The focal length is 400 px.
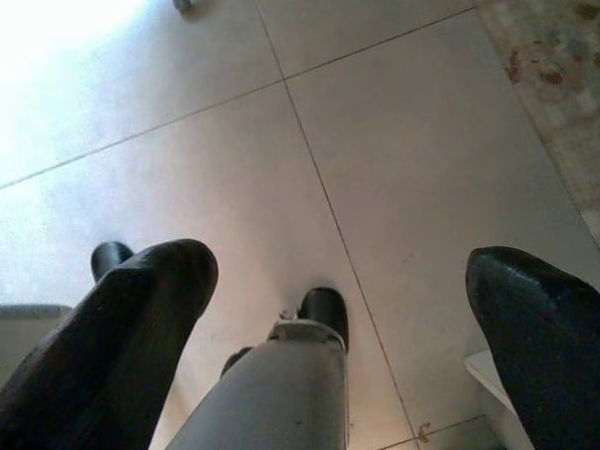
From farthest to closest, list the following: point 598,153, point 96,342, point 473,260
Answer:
1. point 598,153
2. point 473,260
3. point 96,342

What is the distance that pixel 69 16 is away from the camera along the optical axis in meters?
0.645

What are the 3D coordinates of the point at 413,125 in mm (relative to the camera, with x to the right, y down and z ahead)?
(176, -153, 615)

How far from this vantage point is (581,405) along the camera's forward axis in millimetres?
65

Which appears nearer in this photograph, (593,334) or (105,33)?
(593,334)

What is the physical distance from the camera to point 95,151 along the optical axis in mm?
640

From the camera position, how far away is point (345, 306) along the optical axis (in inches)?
24.23

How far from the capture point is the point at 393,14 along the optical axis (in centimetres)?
61.6

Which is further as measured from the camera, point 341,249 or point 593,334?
point 341,249

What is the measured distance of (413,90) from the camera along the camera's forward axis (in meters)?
0.615

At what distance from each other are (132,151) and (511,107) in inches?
23.72

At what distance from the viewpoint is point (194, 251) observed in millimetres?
97

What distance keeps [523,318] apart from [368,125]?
0.569m

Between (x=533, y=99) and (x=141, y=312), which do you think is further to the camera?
(x=533, y=99)

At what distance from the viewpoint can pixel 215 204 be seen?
625 mm

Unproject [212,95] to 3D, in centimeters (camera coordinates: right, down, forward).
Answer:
(-13.9, -20.6, 62.8)

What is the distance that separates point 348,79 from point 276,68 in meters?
0.116

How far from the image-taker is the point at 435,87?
2.019 feet

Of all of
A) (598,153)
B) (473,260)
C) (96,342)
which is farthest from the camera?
(598,153)

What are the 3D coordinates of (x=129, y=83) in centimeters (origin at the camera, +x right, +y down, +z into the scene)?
(-27.5, -22.9, 63.8)

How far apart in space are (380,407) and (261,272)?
0.278 metres

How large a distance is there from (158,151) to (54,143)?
6.96 inches

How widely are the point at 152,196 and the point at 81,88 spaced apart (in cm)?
21.7
